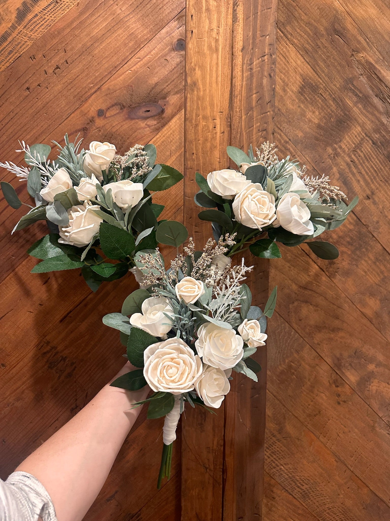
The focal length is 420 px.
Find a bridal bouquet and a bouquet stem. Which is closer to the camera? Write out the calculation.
Bridal bouquet: at (188, 332), depth ≈ 54.7 cm
Bouquet stem: at (165, 463), depth ≈ 64.5 cm
Comparison: 54.7 < 64.5
Closer: bridal bouquet
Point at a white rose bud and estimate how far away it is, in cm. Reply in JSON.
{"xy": [171, 366], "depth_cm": 50.1}
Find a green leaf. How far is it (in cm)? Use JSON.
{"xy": [57, 264], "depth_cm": 57.8}
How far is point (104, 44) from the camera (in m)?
0.72
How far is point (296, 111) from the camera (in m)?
0.77
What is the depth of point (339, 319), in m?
0.81
